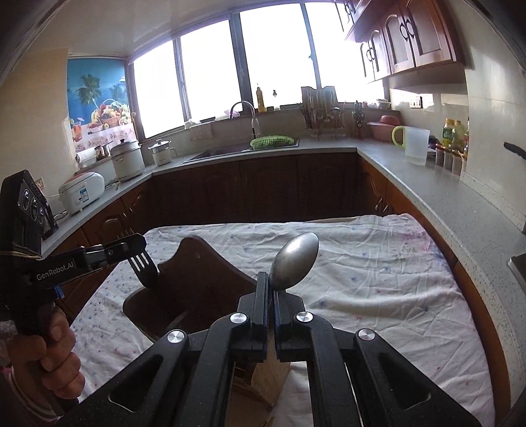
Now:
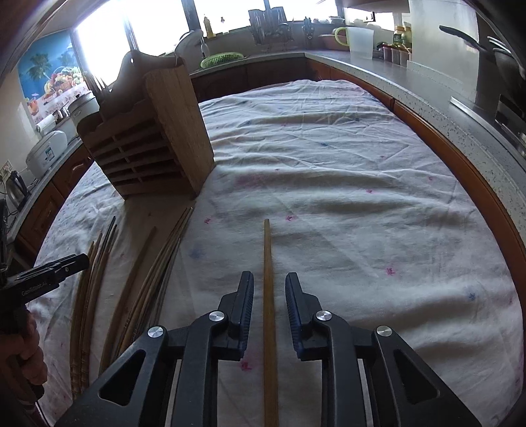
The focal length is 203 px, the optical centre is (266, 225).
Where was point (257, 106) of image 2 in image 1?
[327, 267]
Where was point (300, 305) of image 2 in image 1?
on the gripper
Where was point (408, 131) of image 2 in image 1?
[465, 316]
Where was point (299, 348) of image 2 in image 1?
on the gripper
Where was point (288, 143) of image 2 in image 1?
hidden
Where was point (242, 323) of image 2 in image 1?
on the gripper
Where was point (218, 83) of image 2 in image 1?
[267, 170]
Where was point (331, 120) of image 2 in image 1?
[404, 313]
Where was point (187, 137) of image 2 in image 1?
[274, 377]
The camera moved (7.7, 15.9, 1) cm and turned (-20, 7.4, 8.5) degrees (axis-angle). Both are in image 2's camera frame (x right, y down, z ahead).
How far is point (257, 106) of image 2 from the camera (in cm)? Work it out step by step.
Same point in image 1: (327, 267)
Lens distortion: too large to triangulate
Depth by eye ≈ 32.5 cm
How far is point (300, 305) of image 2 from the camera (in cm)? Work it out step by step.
Same point in image 1: it moves with the camera, so can't triangulate
Depth by eye ≈ 8.7 cm
